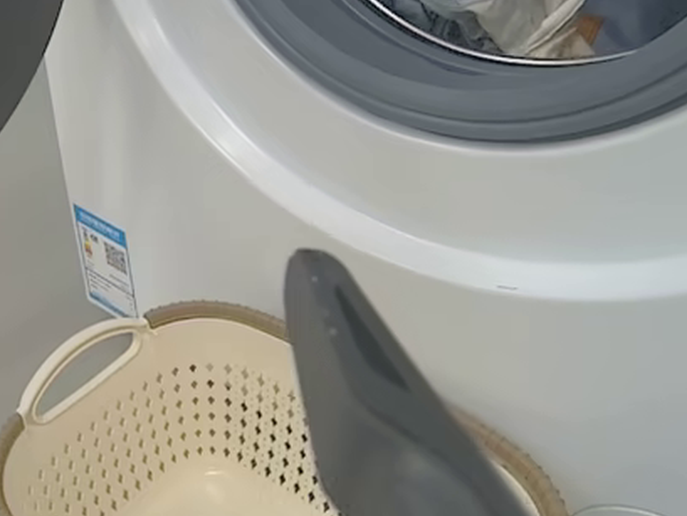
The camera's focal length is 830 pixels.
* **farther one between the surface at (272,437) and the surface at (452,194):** the surface at (272,437)
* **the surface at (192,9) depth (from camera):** 47.9 centimeters
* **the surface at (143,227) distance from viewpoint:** 59.9 centimeters
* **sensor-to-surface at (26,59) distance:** 44.6 centimeters
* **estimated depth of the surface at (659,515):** 47.3 centimeters
